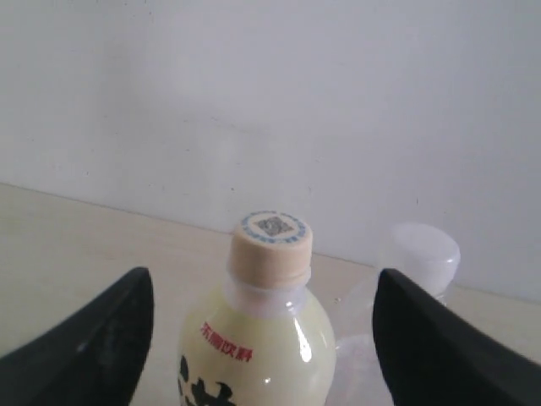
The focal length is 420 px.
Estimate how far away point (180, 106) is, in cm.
50.9
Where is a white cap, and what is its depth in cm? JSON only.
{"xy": [416, 249], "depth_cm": 51.3}
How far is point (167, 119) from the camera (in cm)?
51.9
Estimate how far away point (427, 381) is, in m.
0.088
